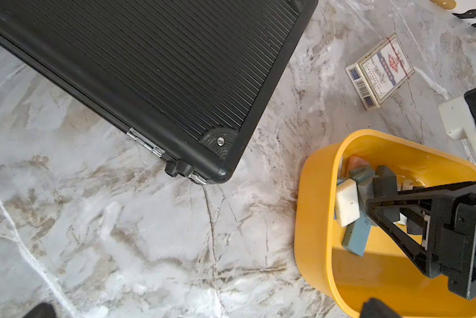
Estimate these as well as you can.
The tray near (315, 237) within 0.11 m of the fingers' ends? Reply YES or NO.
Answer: NO.
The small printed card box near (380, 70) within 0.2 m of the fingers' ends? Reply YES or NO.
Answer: NO.
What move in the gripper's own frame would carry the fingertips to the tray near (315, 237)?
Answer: Right by 0.097 m, down by 0.110 m, forward by 0.150 m.
